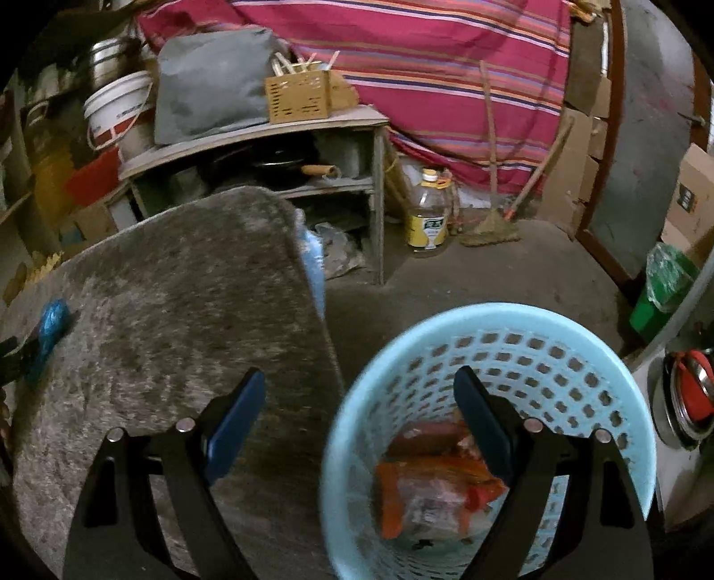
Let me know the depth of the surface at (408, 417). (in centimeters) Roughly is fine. 25 centimeters
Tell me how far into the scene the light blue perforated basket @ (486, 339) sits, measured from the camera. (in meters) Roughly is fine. 0.21 meters
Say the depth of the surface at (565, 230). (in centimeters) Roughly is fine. 121 centimeters
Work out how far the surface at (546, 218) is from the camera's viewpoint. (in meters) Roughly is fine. 1.26 meters
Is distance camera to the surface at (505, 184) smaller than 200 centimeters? yes
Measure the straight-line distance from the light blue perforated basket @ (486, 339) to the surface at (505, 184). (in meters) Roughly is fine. 1.25 meters
